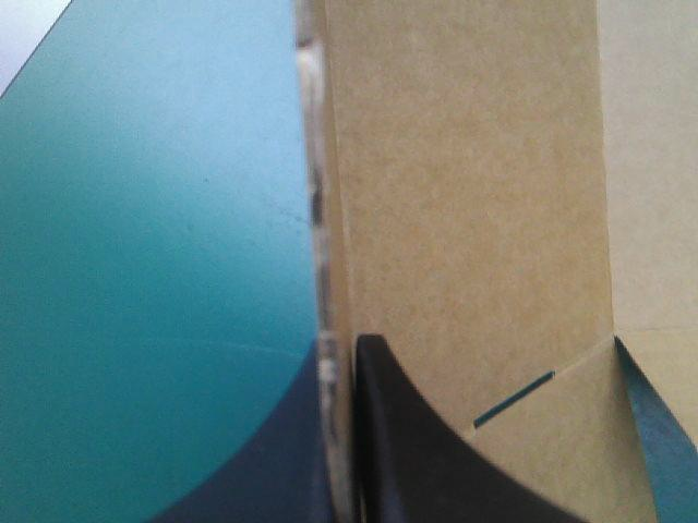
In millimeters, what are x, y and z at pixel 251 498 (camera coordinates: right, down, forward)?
(-11, 30, 63)

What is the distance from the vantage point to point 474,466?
0.069 meters

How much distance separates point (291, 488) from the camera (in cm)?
6.5

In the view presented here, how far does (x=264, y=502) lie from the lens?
0.062m

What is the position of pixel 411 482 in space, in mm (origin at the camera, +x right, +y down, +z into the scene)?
(8, 30, 66)

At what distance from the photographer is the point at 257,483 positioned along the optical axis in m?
0.066

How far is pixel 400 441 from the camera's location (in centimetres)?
7.6

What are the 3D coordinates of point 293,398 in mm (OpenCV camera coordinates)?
(-8, 27, 90)

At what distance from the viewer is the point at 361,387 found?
98 mm

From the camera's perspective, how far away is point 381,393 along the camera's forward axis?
0.295ft

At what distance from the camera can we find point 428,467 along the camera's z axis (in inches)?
2.72

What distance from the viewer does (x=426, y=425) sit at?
81mm
